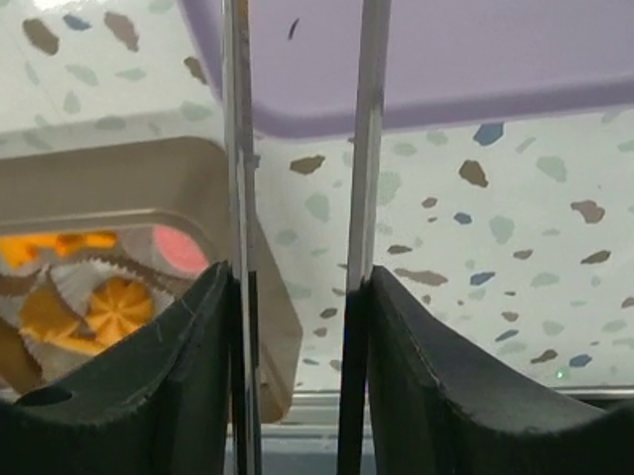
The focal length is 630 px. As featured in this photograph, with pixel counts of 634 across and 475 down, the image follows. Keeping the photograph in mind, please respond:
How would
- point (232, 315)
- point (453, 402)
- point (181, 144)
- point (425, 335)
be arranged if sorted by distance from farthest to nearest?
point (181, 144) > point (232, 315) > point (425, 335) > point (453, 402)

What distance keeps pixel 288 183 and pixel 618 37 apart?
165 millimetres

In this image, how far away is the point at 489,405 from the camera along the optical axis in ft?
0.23

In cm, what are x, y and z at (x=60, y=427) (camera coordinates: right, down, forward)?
(-1.8, 1.3, 4.4)

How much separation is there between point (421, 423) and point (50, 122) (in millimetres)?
293

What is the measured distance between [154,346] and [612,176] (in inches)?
10.50

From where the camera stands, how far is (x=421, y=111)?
0.28 metres

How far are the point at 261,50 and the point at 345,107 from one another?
4.6 centimetres

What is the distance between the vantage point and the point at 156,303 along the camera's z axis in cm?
39.9

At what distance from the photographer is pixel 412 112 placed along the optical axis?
281 millimetres

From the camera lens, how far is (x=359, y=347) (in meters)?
0.13

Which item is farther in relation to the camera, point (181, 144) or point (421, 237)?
point (421, 237)

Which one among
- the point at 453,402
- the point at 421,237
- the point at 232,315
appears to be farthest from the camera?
the point at 421,237

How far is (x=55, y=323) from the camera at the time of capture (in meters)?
0.39

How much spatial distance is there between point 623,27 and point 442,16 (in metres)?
0.07

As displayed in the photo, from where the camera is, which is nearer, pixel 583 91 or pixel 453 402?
pixel 453 402

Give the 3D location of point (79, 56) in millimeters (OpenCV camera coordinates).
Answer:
(-110, -84, 286)

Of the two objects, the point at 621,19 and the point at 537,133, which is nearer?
the point at 621,19

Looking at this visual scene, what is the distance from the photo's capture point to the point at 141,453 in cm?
6.5

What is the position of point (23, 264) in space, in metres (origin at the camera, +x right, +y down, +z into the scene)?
(-0.177, 0.016, 0.375)

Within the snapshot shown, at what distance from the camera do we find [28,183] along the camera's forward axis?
31.6 cm

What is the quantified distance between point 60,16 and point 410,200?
189 millimetres

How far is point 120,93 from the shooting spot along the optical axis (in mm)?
299
